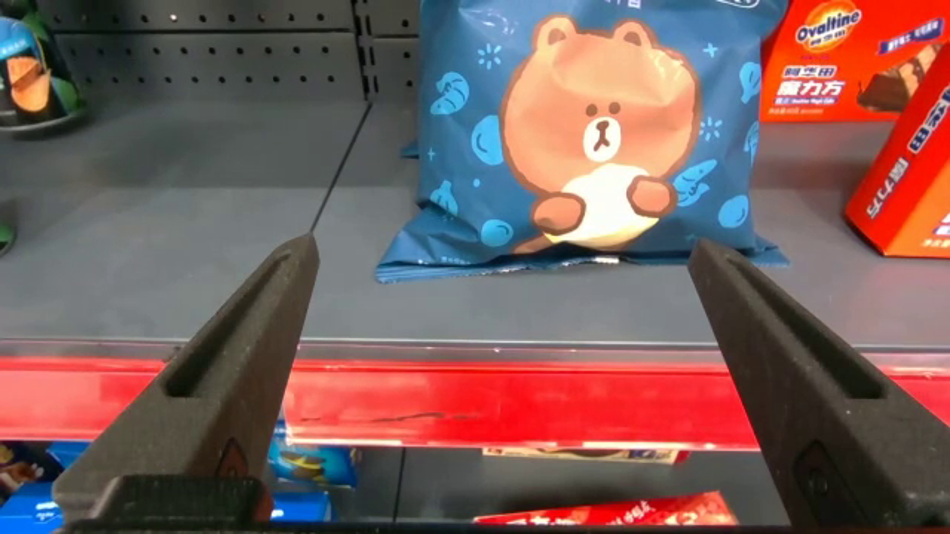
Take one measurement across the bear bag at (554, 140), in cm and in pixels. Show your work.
Actual size ~ 16.0 cm
Opposite edges: (419, 140), (757, 140)
Apparent size = 757 - 419 = 338 px
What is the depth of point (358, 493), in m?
0.599
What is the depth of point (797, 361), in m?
0.083
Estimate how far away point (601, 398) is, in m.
0.214
